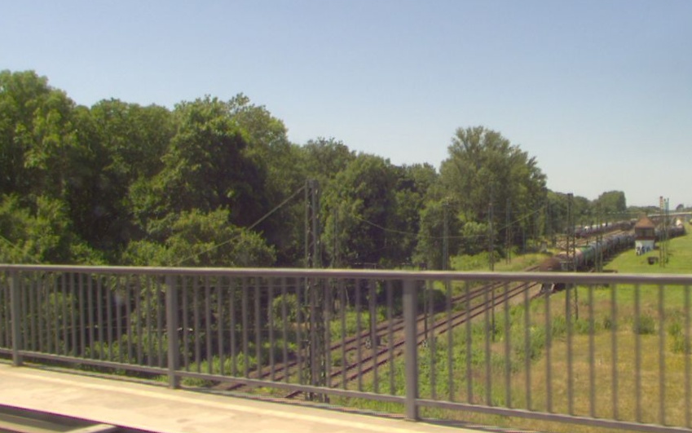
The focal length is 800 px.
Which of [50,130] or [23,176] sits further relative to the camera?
[23,176]

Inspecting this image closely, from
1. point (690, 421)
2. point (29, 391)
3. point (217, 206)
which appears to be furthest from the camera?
point (217, 206)

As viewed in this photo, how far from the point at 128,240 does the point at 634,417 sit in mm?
53566

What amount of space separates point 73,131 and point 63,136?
505cm

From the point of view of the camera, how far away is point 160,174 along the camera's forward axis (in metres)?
75.2

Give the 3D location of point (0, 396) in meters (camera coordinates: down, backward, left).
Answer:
(1.46, -6.74, 2.89)

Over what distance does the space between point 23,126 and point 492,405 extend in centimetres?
5009

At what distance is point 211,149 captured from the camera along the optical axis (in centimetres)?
7797

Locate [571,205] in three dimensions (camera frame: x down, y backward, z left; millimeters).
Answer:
(-813, -66679, -18977)

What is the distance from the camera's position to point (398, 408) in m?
37.7

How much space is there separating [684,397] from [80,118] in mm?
59656

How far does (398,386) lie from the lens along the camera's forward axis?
4300 centimetres

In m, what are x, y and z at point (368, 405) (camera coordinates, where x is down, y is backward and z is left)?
(9.16, -39.82, -1.18)

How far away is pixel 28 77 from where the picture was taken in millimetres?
74906

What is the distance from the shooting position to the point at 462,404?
37967mm

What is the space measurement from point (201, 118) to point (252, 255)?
1945 cm

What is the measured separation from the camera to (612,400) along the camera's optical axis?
41.4 metres

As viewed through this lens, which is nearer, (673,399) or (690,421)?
(690,421)

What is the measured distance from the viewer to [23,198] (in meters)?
73.5

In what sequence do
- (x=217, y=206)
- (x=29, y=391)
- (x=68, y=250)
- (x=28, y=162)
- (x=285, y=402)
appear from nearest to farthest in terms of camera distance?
1. (x=29, y=391)
2. (x=285, y=402)
3. (x=68, y=250)
4. (x=28, y=162)
5. (x=217, y=206)

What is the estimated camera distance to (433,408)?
36.9m

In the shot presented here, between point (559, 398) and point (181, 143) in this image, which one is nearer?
point (559, 398)

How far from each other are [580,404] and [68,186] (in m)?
54.4
